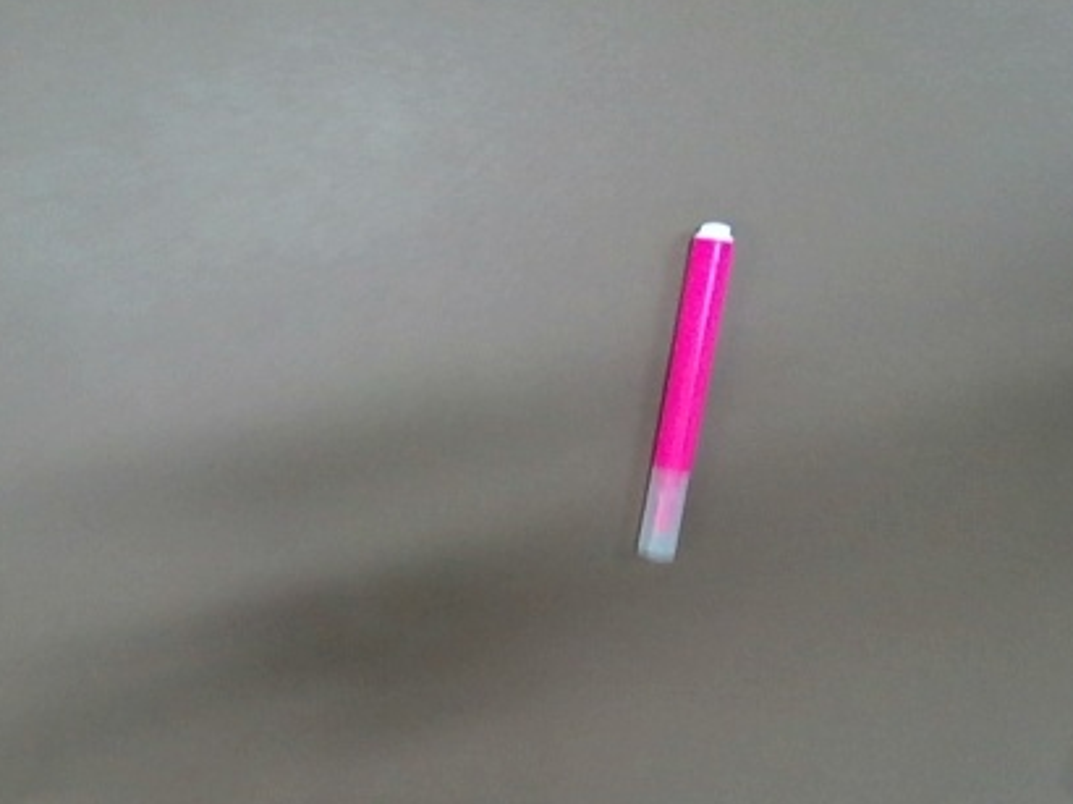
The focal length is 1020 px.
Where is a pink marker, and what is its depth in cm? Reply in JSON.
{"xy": [710, 250], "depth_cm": 38.5}
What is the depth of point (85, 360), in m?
0.38
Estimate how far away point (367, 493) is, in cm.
40.2
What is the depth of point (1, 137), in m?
0.37
